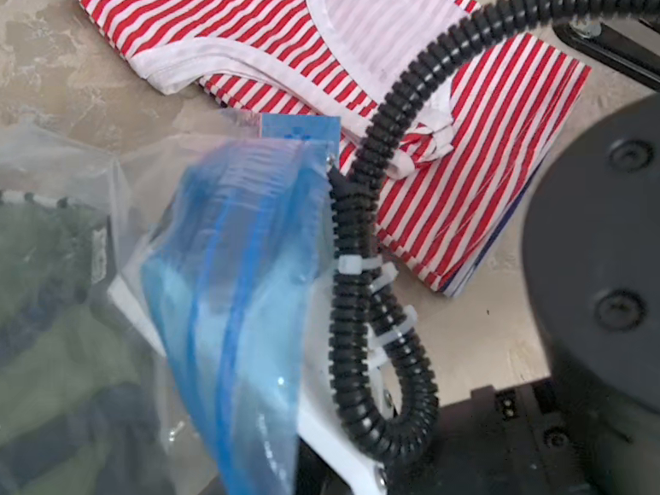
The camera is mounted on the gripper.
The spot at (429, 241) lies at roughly 35.7 cm from the camera.
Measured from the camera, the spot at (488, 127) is 39.4 cm away.
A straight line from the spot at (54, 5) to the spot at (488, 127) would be 29.1 cm long.
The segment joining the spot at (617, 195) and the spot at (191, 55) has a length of 29.4 cm.
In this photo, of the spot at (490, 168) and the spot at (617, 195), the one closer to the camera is the spot at (617, 195).
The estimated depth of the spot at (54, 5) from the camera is 35.3 cm.
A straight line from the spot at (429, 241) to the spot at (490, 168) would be 6.7 cm long.
